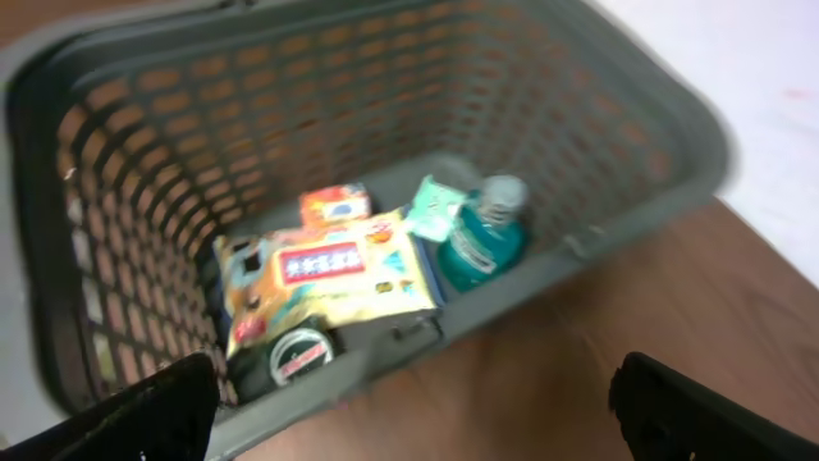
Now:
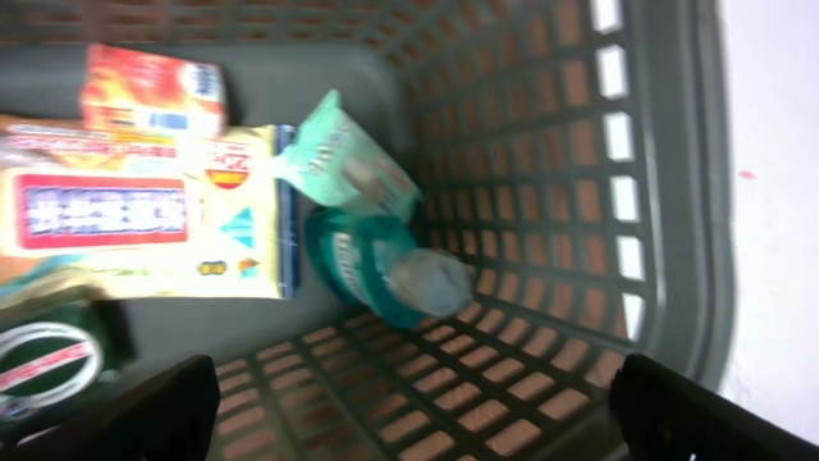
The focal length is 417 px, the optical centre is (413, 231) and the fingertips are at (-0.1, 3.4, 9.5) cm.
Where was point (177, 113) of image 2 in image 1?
[344, 203]
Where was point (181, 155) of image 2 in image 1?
[351, 229]
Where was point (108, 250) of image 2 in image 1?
[325, 280]
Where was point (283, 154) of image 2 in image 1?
[408, 216]
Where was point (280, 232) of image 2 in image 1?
[421, 262]
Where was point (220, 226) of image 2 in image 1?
[382, 261]
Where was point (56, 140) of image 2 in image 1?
[293, 234]
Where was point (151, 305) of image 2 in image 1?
[353, 327]
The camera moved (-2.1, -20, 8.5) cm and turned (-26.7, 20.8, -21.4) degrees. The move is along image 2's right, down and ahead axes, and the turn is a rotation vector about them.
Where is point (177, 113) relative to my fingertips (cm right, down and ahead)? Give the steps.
Match in image 1: (344, 203)
Lens distortion: small
With the camera's turn undone = (344, 203) rotated by (26.7, -20.8, 21.4) degrees = (206, -104)
Disparity in y = -104 - 113 = -217 px
Pixels from centre = -104 - 231 = -335 px
Depth = (focal length · move down - pixels from centre · move ahead) / disparity = (417 · (-20) - (-335) · 8.5) / (-217) = (-8340 - (-2847.5)) / (-217) = -5492.5 / (-217) = 25.3 cm
Right of the camera ≈ -14.5 cm
Down from the camera ≈ -7.2 cm
From the fingertips = (right, down, depth) - fingertips = (-14.5, -7.2, 25.3) - (-0.1, 3.4, 9.5) = (-14.4, -10.6, 15.8) cm
Would the fingertips close on that exact spot? no
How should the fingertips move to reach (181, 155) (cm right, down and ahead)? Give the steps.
Match in image 1: (351, 229)
Lens distortion: small
With the camera's turn undone = (351, 229) rotated by (26.7, -20.8, 21.4) degrees = (208, -60)
Disparity in y = -60 - 155 = -215 px
Pixels from centre = -60 - 231 = -291 px
Depth = (focal length · move down - pixels from centre · move ahead) / disparity = (417 · (-20) - (-291) · 8.5) / (-215) = (-8340 - (-2473.5)) / (-215) = -5866.5 / (-215) = 27.3 cm
Right of the camera = (x - centre x) · depth / focal length = (181 - 413) · 27.3 / 417 = -15.2 cm
Down from the camera = (y - centre y) · depth / focal length = (155 - 231) · 27.3 / 417 = -5.0 cm
From the fingertips = (right, down, depth) - fingertips = (-15.2, -5.0, 27.3) - (-0.1, 3.4, 9.5) = (-15.1, -8.4, 17.8) cm
Would the fingertips close on that exact spot? no
